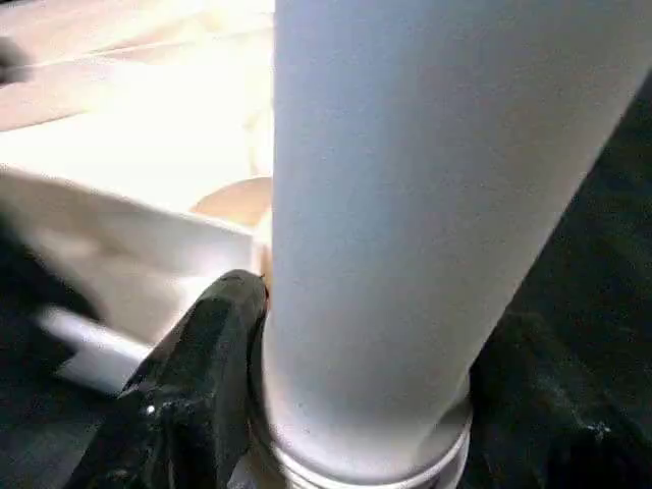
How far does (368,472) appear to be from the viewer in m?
0.076
